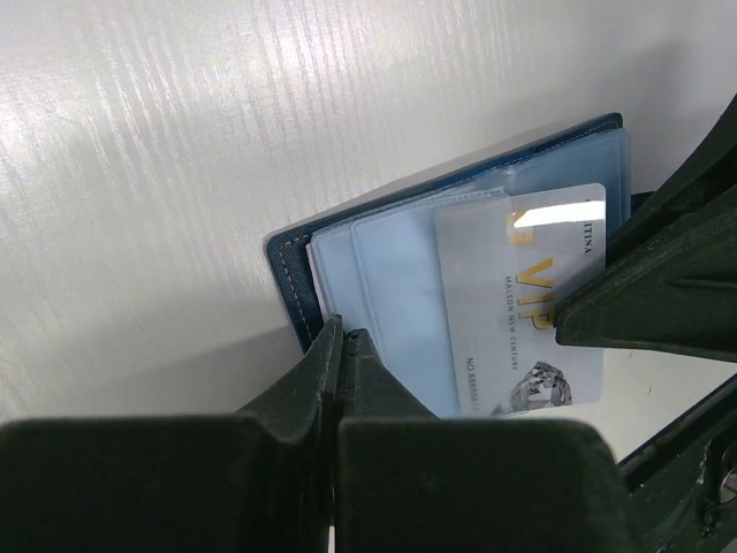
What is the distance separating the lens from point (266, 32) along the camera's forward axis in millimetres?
126

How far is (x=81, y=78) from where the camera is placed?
110 millimetres

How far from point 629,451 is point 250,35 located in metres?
0.288

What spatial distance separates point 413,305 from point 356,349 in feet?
0.151

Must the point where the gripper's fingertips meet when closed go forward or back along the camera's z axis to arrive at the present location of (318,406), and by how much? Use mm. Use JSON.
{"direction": "back", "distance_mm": 68}

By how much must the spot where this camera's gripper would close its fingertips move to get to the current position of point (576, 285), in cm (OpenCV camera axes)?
(7.6, -1.8, 0.4)

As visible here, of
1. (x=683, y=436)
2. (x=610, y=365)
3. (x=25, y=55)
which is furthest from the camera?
(x=683, y=436)

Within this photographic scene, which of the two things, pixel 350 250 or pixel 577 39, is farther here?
pixel 577 39

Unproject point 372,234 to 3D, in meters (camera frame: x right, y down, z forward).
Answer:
(0.000, -0.015, 0.146)

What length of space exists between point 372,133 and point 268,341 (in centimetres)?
7.6

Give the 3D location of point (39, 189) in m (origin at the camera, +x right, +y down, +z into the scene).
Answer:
(-0.082, -0.023, 0.110)

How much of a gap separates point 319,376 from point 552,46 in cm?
15.8

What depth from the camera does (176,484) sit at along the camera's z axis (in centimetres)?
3.0

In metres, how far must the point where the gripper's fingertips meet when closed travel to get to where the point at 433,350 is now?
0.033

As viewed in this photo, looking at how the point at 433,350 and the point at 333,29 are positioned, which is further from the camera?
the point at 433,350

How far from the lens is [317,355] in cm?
11.0

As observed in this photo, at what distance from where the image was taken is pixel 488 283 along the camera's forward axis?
0.509 ft

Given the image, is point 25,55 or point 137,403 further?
point 137,403

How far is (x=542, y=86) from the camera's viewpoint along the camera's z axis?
0.175 metres

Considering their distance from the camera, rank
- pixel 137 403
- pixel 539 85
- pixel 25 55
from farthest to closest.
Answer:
pixel 539 85 > pixel 137 403 > pixel 25 55

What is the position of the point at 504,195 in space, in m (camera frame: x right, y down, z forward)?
(0.044, -0.029, 0.148)

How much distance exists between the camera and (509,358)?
16.5cm

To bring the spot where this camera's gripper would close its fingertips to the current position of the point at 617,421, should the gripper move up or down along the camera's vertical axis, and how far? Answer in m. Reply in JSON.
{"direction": "down", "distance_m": 0.059}

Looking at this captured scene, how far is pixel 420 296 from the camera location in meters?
0.157

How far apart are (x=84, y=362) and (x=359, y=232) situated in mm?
87

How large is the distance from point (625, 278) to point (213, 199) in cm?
12.5

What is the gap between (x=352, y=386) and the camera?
91 millimetres
